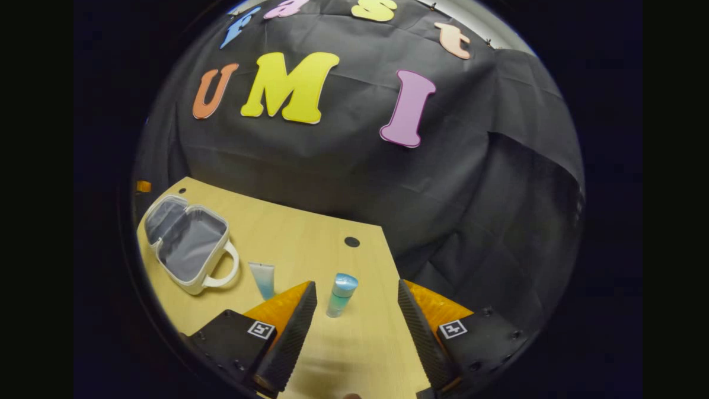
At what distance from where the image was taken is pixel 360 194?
712mm

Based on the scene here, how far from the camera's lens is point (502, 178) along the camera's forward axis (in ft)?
2.041

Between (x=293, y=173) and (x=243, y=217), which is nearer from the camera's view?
(x=243, y=217)

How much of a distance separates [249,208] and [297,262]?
1.050 ft

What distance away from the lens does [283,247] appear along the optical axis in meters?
0.504

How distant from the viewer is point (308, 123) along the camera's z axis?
0.578m

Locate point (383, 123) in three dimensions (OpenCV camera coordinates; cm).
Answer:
(9.9, -29.6, 58.9)

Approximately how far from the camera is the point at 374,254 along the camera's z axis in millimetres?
599

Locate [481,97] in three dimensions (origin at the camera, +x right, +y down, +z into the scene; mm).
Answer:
(556, -517, 563)

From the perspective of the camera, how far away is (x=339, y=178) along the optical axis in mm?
677

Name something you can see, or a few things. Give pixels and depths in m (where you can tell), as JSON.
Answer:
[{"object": "translucent blue-tinted tube", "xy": [263, 279], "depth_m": 0.294}, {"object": "suitcase", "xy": [186, 243]}, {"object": "small bottle", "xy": [341, 296], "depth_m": 0.293}, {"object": "handle", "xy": [226, 268], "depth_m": 0.358}, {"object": "table", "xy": [311, 233], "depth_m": 0.608}]

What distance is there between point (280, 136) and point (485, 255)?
1000mm

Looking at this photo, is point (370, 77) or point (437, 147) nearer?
point (370, 77)

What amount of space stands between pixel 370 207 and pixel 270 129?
0.513m

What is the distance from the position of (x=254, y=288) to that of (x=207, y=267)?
0.421ft

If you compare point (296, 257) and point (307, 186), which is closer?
point (296, 257)

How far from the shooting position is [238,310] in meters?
0.270

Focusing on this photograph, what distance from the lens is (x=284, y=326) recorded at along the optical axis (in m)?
0.074
